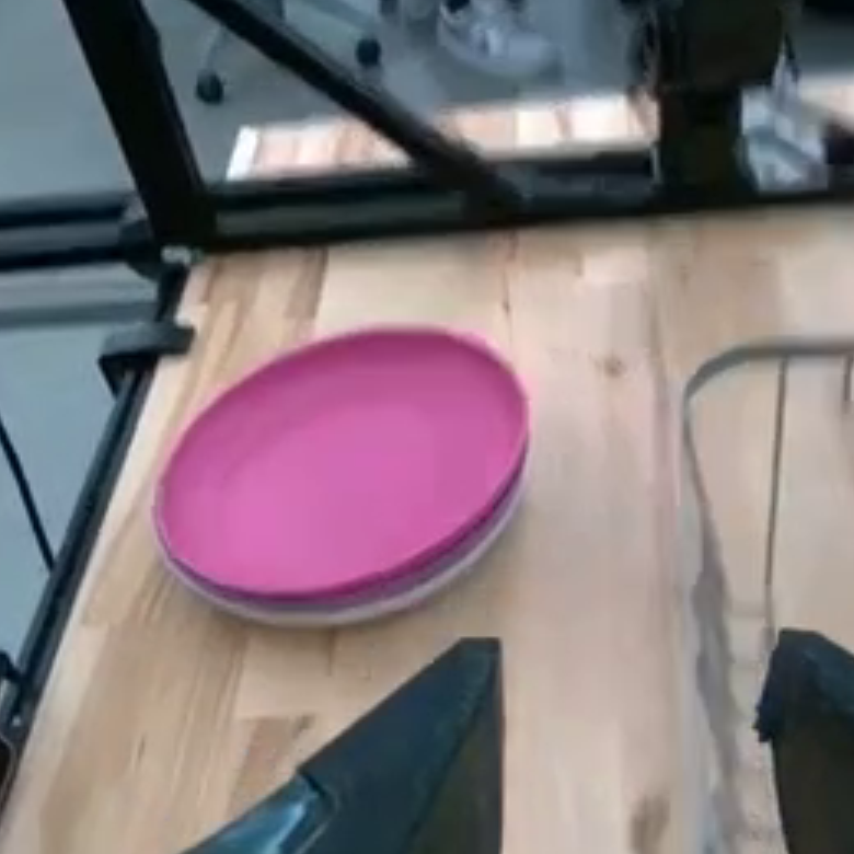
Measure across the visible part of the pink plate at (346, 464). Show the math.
Real span ≈ 19.5 cm
Opposite edges: (163, 538), (523, 394)
Span in pixels = √((523 - 163)² + (538 - 394)²) = 388 px
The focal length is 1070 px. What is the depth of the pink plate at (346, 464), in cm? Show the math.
Distance = focal length × real span / span in pixels = 1070 × 19.5 / 388 = 53.8 cm
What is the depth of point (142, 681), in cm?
50.4
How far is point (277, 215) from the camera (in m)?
0.753
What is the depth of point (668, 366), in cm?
62.9
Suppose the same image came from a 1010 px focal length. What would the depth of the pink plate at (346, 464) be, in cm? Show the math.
Distance = focal length × real span / span in pixels = 1010 × 19.5 / 388 = 50.8 cm
